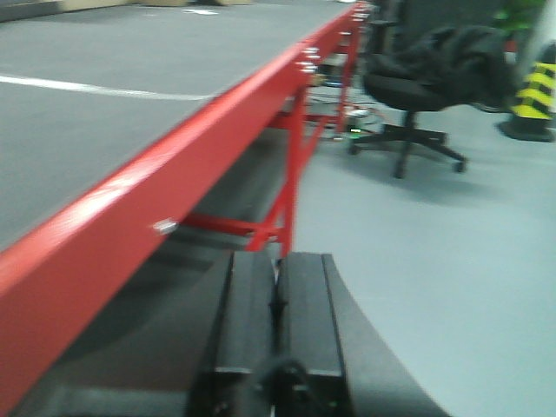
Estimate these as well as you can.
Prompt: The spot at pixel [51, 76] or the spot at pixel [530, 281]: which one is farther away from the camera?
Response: spot at pixel [530, 281]

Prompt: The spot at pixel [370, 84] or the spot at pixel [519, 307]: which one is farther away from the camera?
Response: spot at pixel [370, 84]

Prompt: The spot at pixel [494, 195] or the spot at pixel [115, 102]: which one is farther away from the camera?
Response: spot at pixel [494, 195]

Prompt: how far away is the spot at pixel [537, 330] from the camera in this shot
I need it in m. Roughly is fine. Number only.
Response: 1.3

